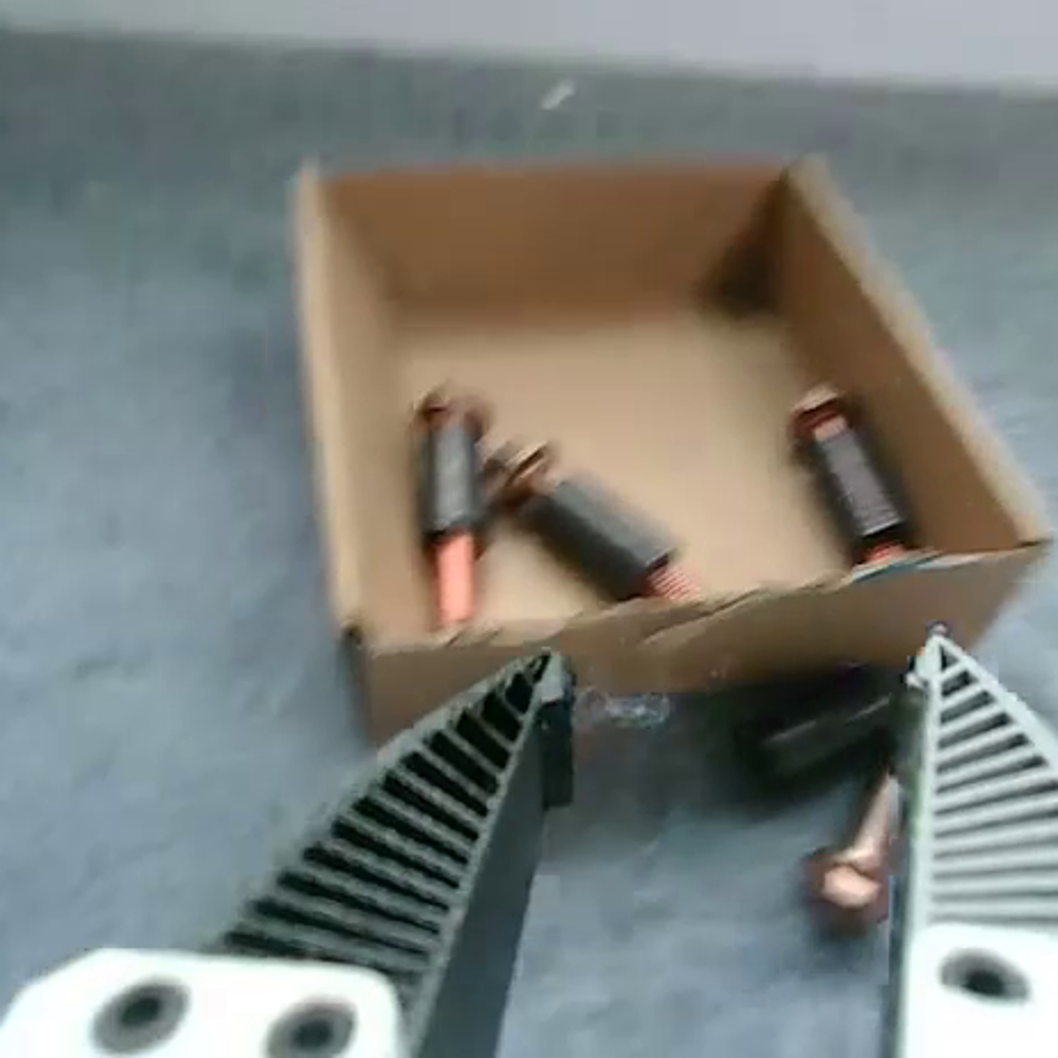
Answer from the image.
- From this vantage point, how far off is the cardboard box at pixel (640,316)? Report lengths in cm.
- 34.1 cm
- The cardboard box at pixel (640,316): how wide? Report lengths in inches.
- 6.1 in
